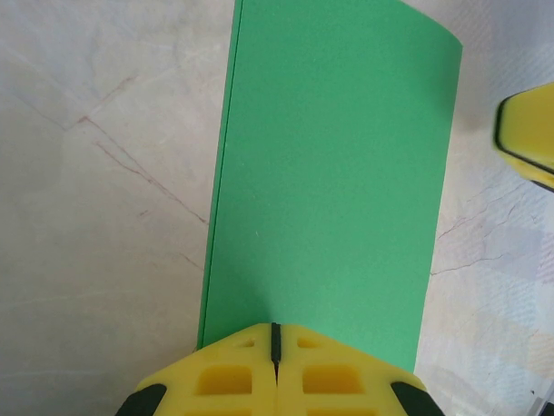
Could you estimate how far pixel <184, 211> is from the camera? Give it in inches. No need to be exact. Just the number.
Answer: 3
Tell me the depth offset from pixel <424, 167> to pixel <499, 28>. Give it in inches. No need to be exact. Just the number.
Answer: 1
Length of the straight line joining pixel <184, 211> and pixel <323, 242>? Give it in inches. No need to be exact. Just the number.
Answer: 2
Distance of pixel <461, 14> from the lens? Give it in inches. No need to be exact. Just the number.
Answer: 5
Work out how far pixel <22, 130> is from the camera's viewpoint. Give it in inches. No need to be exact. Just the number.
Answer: 2
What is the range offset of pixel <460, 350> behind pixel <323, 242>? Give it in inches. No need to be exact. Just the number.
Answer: 3
